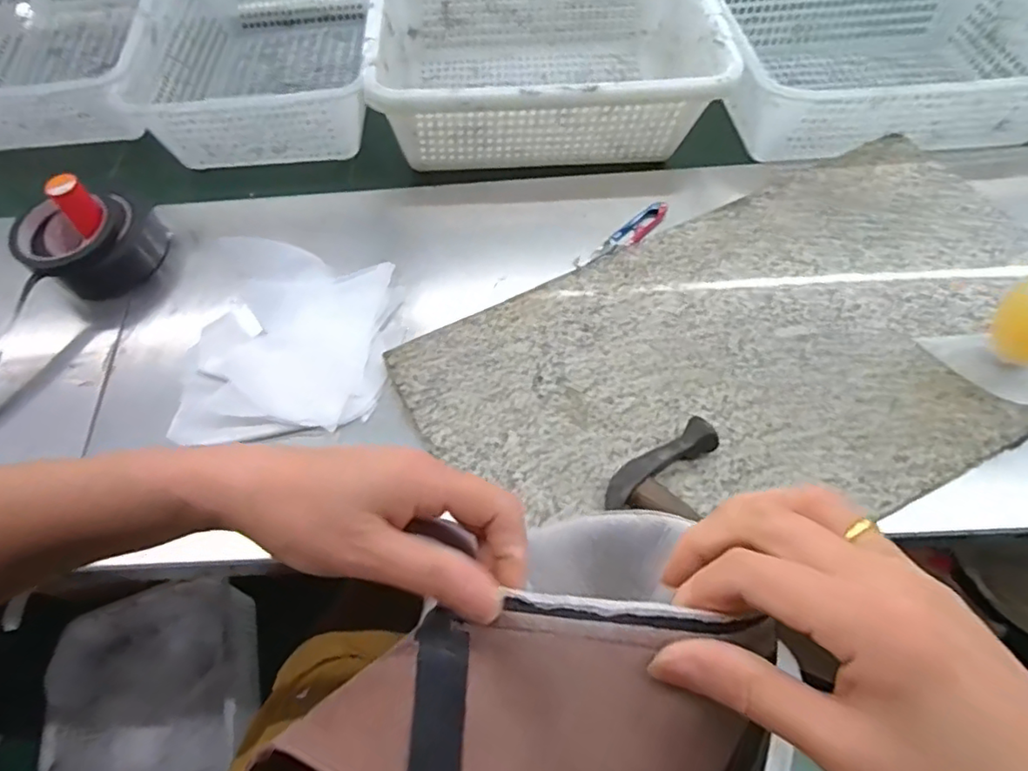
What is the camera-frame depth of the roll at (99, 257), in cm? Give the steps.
Edges: (12, 255), (171, 235)
True span across the line of sight ≈ 17.0 cm
Span in the image = √((171 - 12)² + (255 - 235)²) = 160 px
Focal length ≈ 580 px
Depth = focal length · true span / span in the image = 580 · 17.0 / 160 = 61.6 cm
